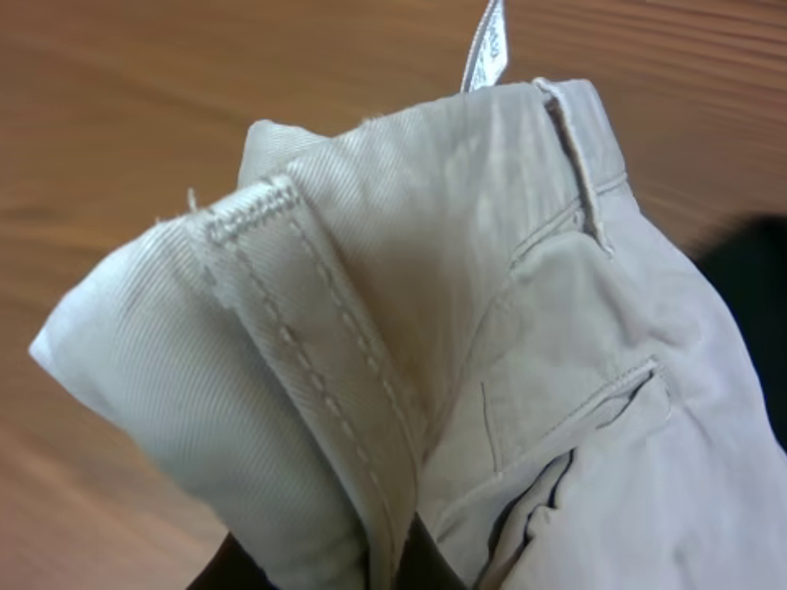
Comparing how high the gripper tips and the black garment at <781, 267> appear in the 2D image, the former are lower.
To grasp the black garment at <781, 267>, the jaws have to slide right.
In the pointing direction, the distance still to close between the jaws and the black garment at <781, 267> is 6 inches.
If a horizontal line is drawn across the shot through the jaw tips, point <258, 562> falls below it.
